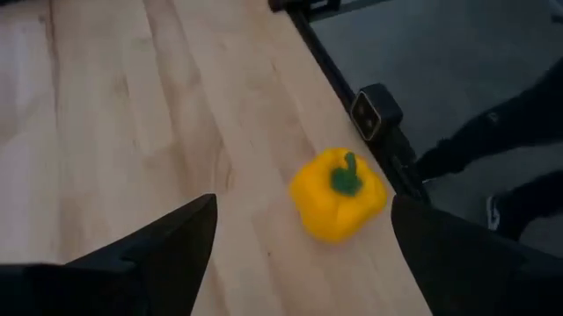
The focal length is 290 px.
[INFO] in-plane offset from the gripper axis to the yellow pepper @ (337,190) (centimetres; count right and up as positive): (3.1, -4.2)
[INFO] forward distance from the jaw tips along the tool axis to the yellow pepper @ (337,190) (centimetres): 10.4
